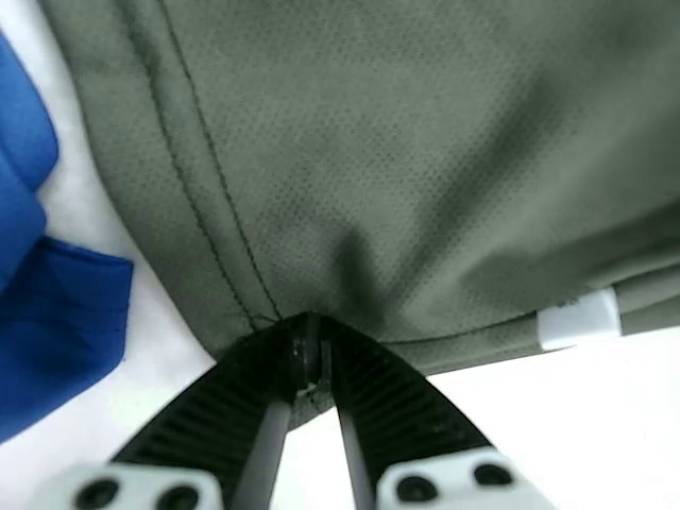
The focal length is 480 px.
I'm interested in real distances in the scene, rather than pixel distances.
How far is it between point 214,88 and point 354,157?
0.038m

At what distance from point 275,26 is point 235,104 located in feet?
0.066

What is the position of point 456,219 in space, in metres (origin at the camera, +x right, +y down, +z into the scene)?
(0.032, -0.010, 0.132)

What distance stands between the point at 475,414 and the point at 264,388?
0.115 metres

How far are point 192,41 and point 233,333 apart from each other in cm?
8.7

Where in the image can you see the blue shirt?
(43, 320)

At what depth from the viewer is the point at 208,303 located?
15.0cm

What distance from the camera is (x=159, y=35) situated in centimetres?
10.9

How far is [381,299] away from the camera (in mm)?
149

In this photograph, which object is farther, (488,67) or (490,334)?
(490,334)

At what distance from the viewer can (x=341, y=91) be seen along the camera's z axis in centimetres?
11.6

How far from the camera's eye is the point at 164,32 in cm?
10.9

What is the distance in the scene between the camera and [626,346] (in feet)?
0.571

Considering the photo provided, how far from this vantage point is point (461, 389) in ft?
0.594

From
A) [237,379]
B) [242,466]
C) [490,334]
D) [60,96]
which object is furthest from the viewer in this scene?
[490,334]

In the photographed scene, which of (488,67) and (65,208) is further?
(65,208)

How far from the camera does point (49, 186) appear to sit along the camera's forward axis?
0.457ft

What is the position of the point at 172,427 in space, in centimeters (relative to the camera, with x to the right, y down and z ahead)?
(-3.1, 3.2, 8.9)

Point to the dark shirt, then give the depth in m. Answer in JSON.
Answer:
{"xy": [404, 171], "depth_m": 0.127}
